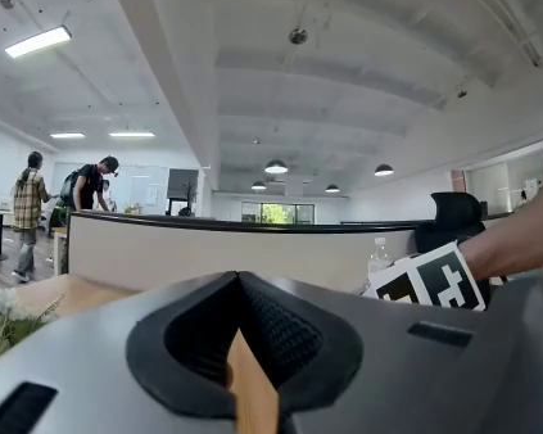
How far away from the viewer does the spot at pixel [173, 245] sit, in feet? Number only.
2.0
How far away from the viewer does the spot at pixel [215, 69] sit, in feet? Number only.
7.9
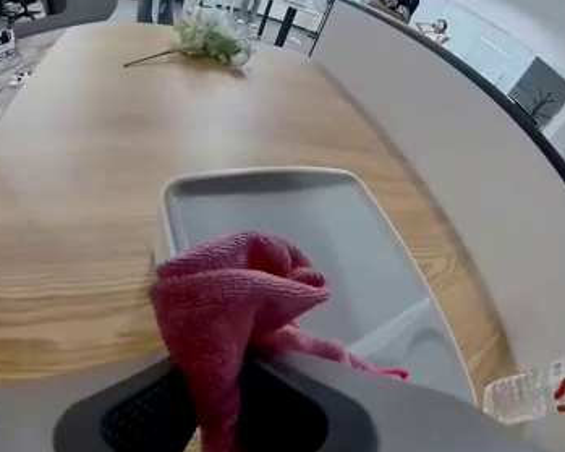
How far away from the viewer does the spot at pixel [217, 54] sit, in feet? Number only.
1.6
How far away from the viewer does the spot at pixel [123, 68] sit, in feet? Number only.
1.1
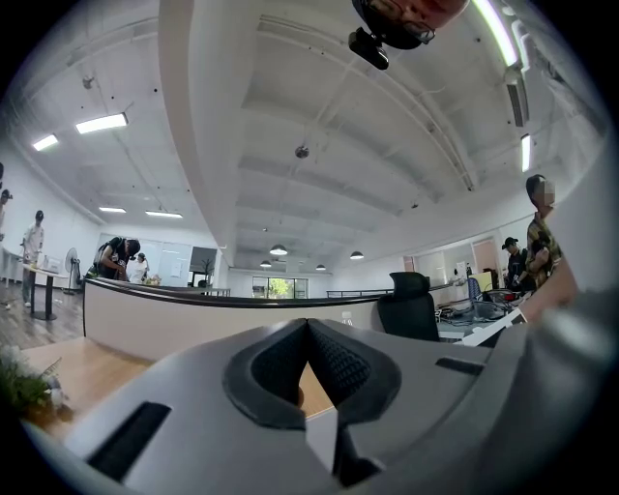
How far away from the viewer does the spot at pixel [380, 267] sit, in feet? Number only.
16.1
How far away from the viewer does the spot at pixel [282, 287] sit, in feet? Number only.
17.7
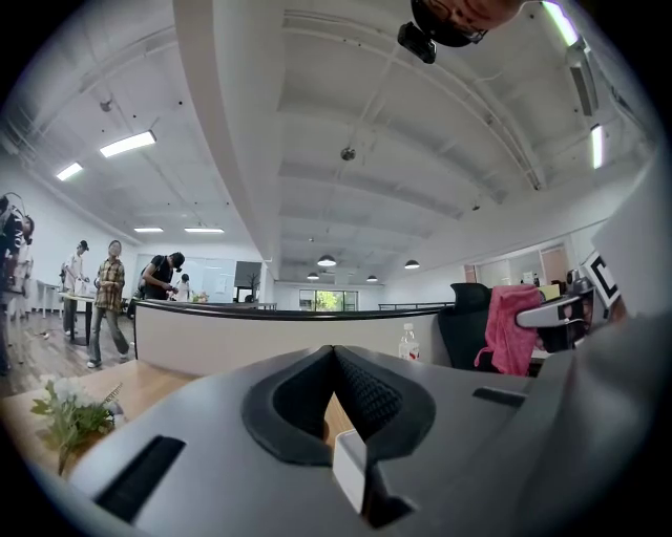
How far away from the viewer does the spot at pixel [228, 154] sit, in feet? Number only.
3.1
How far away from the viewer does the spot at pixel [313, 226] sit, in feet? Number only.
14.0
